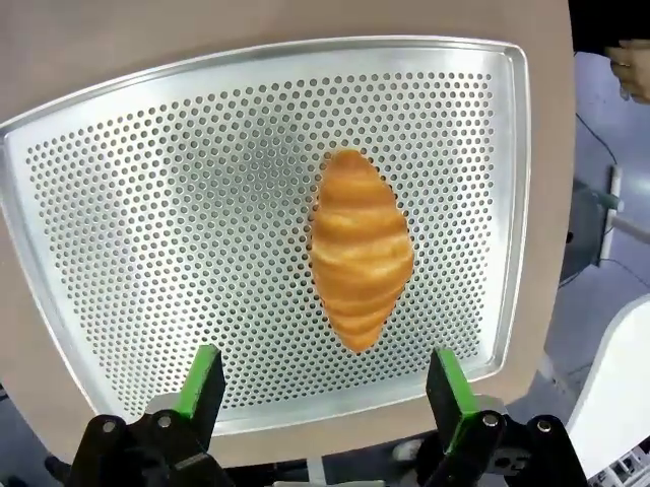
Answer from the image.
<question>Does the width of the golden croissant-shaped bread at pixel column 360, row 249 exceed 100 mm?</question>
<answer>no</answer>
